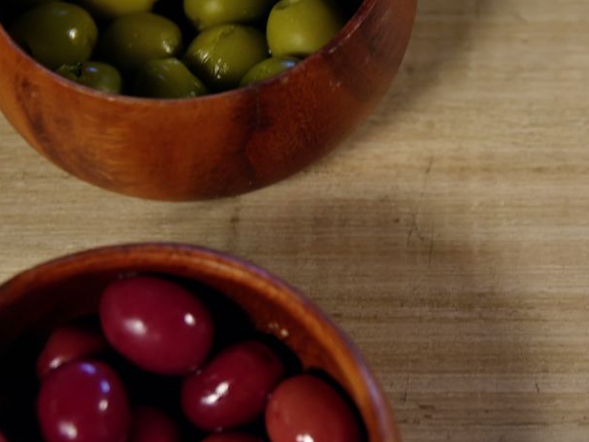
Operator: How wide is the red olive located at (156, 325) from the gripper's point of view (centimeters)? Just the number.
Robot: 1.7
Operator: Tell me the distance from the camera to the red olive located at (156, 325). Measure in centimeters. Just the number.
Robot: 31.7
